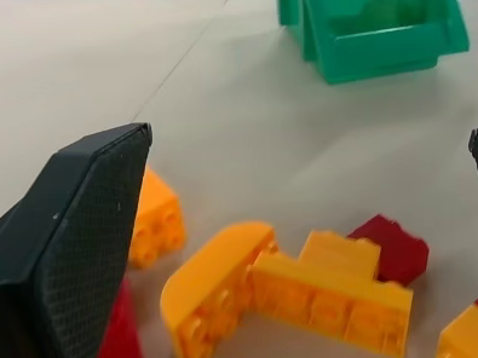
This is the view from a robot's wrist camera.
How long is the yellow block near <355, 310>, as best you can tell? Answer in a sentence.
Answer: Taking its longest dimension, the yellow block near <355, 310> measures about 6.7 centimeters.
please estimate depth for the yellow block near <355, 310>
Answer in a sentence.
Answer: The z-distance from the camera to the yellow block near <355, 310> is 19.5 centimeters.
